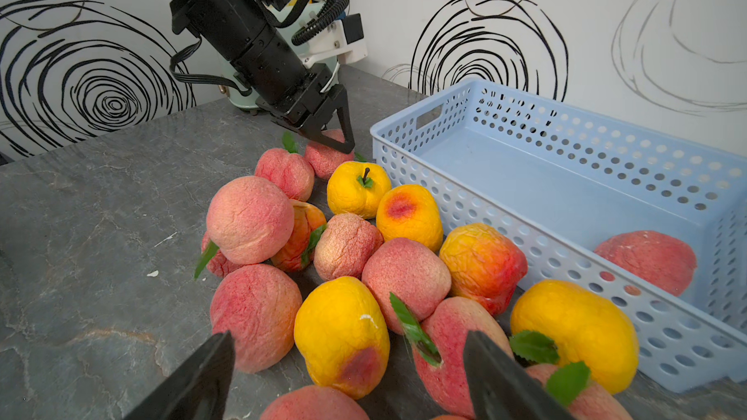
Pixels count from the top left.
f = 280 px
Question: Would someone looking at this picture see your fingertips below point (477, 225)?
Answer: Yes

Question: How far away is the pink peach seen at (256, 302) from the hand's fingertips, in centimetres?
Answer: Around 11.6 cm

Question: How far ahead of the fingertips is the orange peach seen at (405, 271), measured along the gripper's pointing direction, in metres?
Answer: Around 0.097 m

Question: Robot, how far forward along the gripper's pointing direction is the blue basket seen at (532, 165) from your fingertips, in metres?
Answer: Around 0.321 m

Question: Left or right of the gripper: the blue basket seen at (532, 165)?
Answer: Right

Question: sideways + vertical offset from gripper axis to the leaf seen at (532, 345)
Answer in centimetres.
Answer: 12.5 cm right; 8.8 cm down

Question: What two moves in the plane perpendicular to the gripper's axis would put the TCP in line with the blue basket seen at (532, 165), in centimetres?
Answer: 27.0 cm right; 7.1 cm down

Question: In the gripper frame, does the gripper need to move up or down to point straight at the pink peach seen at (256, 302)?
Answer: Down

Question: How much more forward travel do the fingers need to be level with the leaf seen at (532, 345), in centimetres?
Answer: Around 6.3 cm

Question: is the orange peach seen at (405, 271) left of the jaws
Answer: No

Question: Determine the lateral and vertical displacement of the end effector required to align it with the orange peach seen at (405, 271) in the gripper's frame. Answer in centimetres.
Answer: 4.1 cm right; 5.8 cm down

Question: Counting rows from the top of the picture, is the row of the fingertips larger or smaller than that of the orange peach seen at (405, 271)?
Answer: Larger

